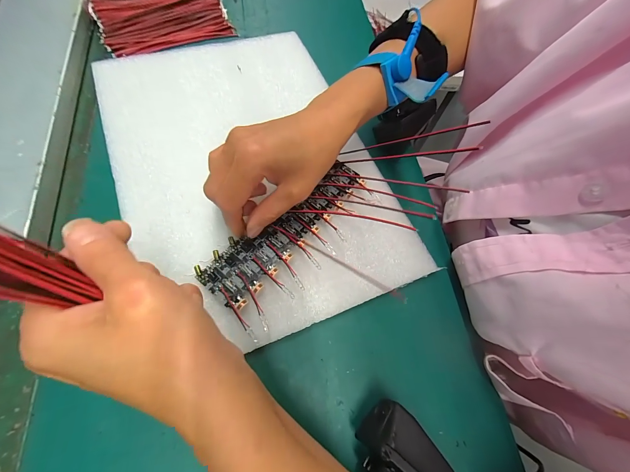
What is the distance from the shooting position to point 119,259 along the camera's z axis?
0.122 meters

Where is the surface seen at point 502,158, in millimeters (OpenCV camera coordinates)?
(133, -55, 203)

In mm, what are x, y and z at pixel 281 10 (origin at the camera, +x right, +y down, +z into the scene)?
(-45, -300, 382)

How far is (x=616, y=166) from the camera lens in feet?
0.505

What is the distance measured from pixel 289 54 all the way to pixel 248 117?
0.341ft

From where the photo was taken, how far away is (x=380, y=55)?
0.724 feet

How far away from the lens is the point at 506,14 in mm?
201

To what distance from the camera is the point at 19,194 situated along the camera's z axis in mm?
212

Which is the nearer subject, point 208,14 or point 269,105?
point 269,105

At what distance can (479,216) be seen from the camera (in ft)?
0.700

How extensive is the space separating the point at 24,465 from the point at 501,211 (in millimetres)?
339

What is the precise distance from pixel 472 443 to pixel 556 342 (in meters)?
0.094

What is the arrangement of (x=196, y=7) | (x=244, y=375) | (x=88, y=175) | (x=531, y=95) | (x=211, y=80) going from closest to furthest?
(x=244, y=375) < (x=531, y=95) < (x=88, y=175) < (x=211, y=80) < (x=196, y=7)

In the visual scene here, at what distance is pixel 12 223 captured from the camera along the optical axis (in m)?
0.203

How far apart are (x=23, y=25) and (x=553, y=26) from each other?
459 millimetres

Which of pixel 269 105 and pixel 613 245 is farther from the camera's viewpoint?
pixel 269 105

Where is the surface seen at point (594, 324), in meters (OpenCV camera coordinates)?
(0.136, 0.043, 0.139)

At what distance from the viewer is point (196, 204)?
0.766 ft

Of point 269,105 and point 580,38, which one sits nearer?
point 580,38

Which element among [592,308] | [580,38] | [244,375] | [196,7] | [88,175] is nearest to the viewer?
[244,375]

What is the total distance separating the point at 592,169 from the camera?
0.528 feet

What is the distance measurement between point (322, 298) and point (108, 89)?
0.287 m

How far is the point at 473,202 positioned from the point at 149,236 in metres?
0.250
